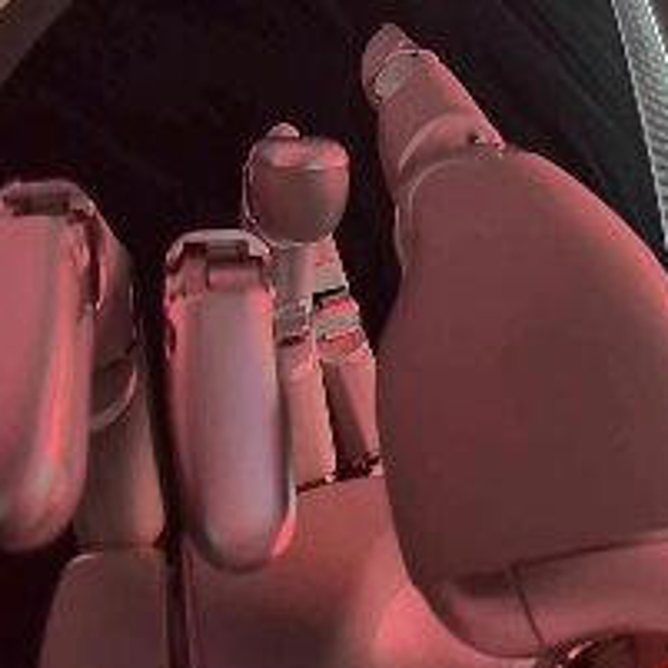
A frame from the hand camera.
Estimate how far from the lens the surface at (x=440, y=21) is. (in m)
1.102

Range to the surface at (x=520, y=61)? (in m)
1.270

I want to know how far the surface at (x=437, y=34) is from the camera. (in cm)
107.8

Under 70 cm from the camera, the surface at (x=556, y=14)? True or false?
false

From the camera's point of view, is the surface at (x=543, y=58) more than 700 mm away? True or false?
true

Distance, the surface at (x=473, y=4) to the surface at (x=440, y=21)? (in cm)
23.0

